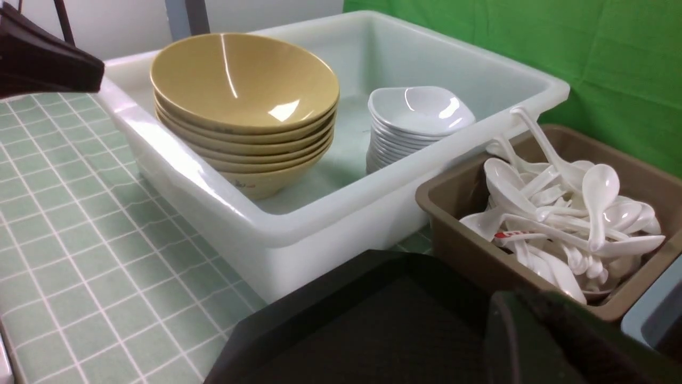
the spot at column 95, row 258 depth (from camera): 546 mm
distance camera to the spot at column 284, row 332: 456 mm
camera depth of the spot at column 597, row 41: 624 mm
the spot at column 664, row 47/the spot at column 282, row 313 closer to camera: The spot at column 282, row 313
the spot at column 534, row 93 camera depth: 676 mm
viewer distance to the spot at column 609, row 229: 510 mm
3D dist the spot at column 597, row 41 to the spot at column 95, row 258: 666 mm
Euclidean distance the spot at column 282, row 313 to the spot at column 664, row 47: 532 mm
